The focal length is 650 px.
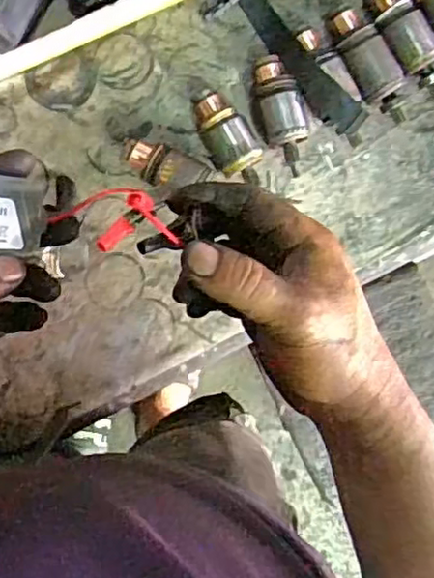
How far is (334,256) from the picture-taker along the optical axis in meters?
0.33

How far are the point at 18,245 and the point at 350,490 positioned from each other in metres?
0.22

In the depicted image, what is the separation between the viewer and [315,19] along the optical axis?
2.449 feet

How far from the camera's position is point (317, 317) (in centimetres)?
30.5

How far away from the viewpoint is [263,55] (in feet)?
2.44

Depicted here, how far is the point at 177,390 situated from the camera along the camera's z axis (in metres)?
1.27

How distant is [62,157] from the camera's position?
73.7 cm

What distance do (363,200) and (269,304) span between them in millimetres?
519

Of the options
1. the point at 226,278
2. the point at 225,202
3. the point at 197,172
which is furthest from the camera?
the point at 197,172

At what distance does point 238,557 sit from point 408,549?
93 mm

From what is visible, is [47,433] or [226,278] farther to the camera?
[47,433]

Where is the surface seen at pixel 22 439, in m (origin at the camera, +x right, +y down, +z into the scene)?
(-0.220, 0.170, 0.744)

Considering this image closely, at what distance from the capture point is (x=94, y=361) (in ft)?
2.44

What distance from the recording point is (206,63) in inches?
29.35

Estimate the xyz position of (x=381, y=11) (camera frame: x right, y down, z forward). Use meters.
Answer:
(0.189, -0.320, 0.728)

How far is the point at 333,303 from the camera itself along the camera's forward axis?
314 mm

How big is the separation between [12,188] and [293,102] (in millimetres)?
463

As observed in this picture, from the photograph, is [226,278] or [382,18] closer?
[226,278]

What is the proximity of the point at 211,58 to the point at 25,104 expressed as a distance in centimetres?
22.3

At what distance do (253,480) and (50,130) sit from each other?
1.434 feet

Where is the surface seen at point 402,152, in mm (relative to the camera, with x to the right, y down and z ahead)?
(222, -164, 770)

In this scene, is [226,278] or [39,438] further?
[39,438]

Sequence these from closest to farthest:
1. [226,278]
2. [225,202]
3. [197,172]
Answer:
[226,278], [225,202], [197,172]
